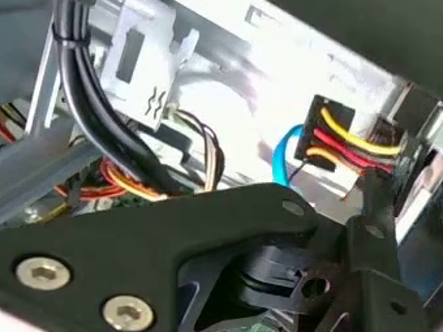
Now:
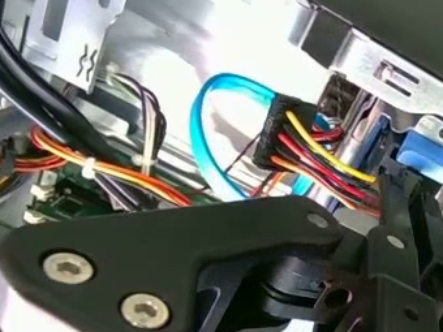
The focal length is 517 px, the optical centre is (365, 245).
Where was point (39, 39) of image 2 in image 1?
[113, 82]
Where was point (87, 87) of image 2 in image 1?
[155, 125]
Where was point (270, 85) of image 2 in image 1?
hidden
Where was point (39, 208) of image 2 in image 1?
hidden
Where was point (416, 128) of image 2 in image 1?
out of view
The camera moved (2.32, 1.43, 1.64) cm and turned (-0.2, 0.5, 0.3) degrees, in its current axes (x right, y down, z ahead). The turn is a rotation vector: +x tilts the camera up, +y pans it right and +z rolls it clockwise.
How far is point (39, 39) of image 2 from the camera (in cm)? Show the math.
Match in image 1: (113, 82)
Lens distortion: small
Without the rotation = (113, 82) rotated by (0.2, -0.5, -0.3) degrees = (106, 81)
Parallax in x = 106 - 39 = 67 px
Pixels from centre = 106 - 365 = -259 px
Depth = (focal length * move right - pixels from centre * move ahead) / parallax = (517 * 2.32 - (-259) * 1.64) / 67 = (1199.44 - (-424.76)) / 67 = 1624.2 / 67 = 24.2 cm
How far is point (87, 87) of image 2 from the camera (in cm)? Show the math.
Match in image 1: (155, 125)
Lens distortion: small
Without the rotation = (155, 125) rotated by (0.2, -0.5, -0.3) degrees = (149, 124)
Parallax in x = 149 - 87 = 62 px
Pixels from centre = 149 - 365 = -216 px
Depth = (focal length * move right - pixels from centre * move ahead) / parallax = (517 * 2.32 - (-216) * 1.64) / 62 = (1199.44 - (-354.24)) / 62 = 1553.68 / 62 = 25.1 cm
